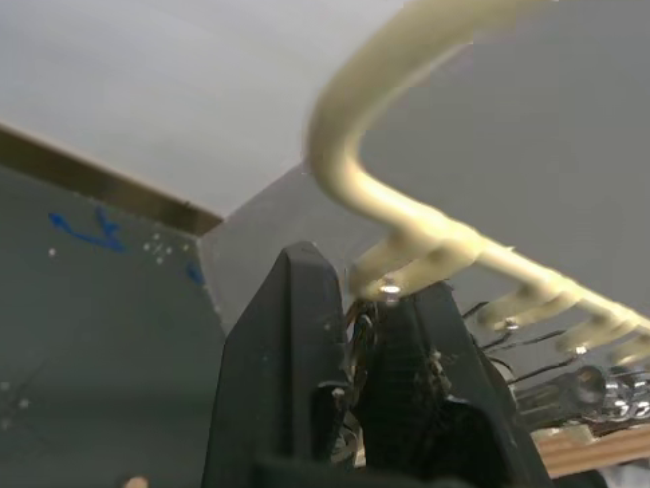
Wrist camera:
The depth at the surface at [430, 374] is 6.7 cm.
The range from the camera to the surface at [483, 389] is 6.6 cm.
From the viewpoint of this photo, the surface at [326, 282] is 7.8 cm away.
Straight-line distance, the surface at [483, 389] to the surface at [326, 282]: 2.6 cm.
The surface at [472, 345] lies at roughly 7.2 cm from the camera.
A straight line from the surface at [472, 345] to the surface at [430, 453] would be 1.5 cm long.
The photo places the surface at [422, 228] at a depth of 7.4 cm.
